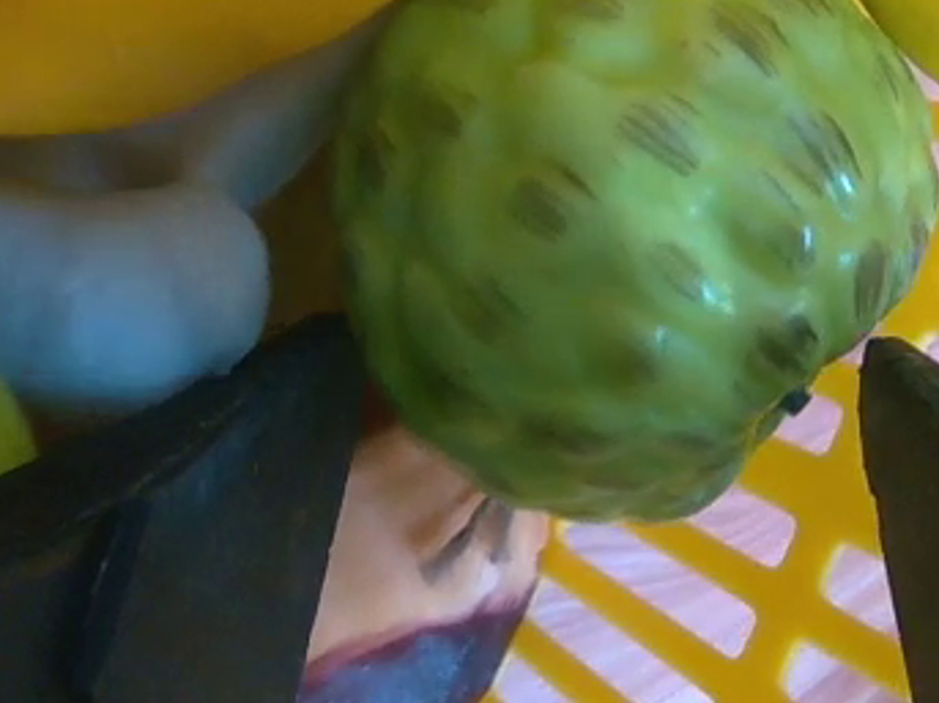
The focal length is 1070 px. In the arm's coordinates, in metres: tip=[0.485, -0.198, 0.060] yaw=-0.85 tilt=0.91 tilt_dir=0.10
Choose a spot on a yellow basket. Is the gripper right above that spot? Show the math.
Yellow basket: at (704, 679)
Going straight down, the gripper lands at: (602, 342)
Error right in the picture ~ 0.013 m
Error up in the picture ~ -0.052 m
Picture right, in the arm's axes = (cos(yaw), sin(yaw)) = (cos(-0.85), sin(-0.85)) = (0.660, -0.751)
Picture up, in the arm's axes = (-sin(yaw), cos(yaw)) = (0.751, 0.660)
Move = error right * picture right + error up * picture up = 0.013 * (0.660, -0.751) + (-0.052) * (0.751, 0.660) = (-0.030, -0.044) m
Target = tip + move = (0.485, -0.198) + (-0.030, -0.044) = (0.455, -0.242) m
Distance to move = sqrt((-0.030)**2 + (-0.044)**2) = 0.053 m
Lined up (within 0.02 m)? 0.053 >= 0.02, so no
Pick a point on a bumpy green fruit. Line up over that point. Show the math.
Bumpy green fruit: at (636, 173)
Going straight down, the gripper lands at: (602, 342)
Error right in the picture ~ -0.024 m (as if seen from straight overhead; perspective puts the point's pixel right of the landing spot)
Error up in the picture ~ 0.030 m
Picture right, in the arm's axes = (cos(yaw), sin(yaw)) = (cos(-0.85), sin(-0.85)) = (0.660, -0.751)
Picture up, in the arm's axes = (-sin(yaw), cos(yaw)) = (0.751, 0.660)
Move = error right * picture right + error up * picture up = -0.024 * (0.660, -0.751) + 0.030 * (0.751, 0.660) = (0.007, 0.038) m
Target = tip + move = (0.485, -0.198) + (0.007, 0.038) = (0.492, -0.160) m
Distance to move = sqrt(0.007**2 + 0.038**2) = 0.039 m
Lined up already (within 0.02 m)? 0.039 >= 0.02, so no
